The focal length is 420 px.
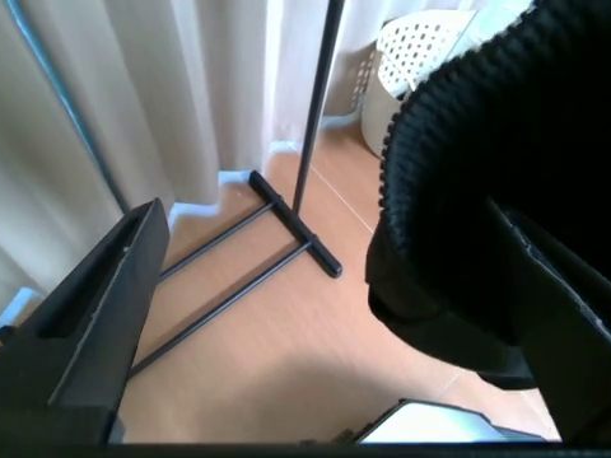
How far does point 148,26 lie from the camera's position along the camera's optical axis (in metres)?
0.682

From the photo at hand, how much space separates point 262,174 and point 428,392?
75.9cm

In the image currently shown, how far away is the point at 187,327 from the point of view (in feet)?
3.463

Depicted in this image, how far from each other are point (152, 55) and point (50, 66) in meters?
0.180

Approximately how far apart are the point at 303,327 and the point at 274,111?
1.921ft

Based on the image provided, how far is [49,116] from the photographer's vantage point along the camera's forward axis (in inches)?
26.14

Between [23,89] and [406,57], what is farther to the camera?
[406,57]

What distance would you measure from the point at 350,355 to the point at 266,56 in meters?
0.735

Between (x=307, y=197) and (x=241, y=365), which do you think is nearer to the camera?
(x=241, y=365)

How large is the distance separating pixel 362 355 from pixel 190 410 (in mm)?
439

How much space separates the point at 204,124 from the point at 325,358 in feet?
2.118

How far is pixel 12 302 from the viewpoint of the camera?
1004mm

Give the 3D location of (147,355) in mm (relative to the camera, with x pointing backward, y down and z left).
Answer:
(-1014, 314, 394)

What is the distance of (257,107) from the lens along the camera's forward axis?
3.284 feet

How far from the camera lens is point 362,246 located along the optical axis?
120.8 centimetres

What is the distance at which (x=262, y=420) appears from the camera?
0.969m

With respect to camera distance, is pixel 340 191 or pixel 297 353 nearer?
pixel 297 353

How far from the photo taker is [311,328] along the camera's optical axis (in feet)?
3.548

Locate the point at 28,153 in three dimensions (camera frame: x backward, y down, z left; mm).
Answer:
(-730, -137, 500)

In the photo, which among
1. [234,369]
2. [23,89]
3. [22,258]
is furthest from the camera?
[234,369]

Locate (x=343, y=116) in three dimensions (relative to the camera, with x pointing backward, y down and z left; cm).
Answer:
(-139.4, -37.7, -12.4)

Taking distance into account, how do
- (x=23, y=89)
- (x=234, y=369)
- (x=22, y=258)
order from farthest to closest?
1. (x=234, y=369)
2. (x=22, y=258)
3. (x=23, y=89)

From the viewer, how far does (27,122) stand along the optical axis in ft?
2.195
